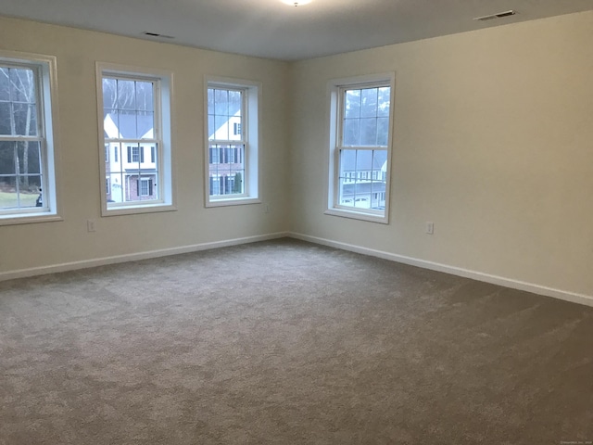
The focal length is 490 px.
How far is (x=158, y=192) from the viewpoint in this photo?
18.7 feet

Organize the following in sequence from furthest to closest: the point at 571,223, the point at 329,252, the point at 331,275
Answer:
the point at 329,252, the point at 331,275, the point at 571,223

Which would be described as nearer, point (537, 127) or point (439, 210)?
point (537, 127)

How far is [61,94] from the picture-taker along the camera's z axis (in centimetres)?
471

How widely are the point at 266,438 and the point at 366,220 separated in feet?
12.6

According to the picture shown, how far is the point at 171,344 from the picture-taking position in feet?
10.5

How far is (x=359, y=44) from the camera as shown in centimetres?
527

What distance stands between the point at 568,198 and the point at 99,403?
151 inches

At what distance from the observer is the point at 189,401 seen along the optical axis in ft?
8.21

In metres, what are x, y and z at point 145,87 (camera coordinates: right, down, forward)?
(-1.68, -1.50, 5.44)

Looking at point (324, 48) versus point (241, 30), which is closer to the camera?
point (241, 30)

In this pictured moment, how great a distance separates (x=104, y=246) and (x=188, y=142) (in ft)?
4.91

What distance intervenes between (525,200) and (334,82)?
269 cm

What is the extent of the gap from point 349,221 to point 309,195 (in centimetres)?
78

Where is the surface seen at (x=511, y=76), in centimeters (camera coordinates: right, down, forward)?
(192, -130, 437)

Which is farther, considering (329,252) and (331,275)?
(329,252)

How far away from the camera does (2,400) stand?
97.4 inches

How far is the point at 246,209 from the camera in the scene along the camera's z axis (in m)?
6.36

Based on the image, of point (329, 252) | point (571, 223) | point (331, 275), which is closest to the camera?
point (571, 223)

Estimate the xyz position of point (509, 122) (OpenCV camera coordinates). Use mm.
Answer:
(1921, -900, 4430)

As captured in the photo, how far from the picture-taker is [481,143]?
4.65 meters

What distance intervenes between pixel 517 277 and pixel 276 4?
319 cm

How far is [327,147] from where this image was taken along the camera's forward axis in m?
6.14
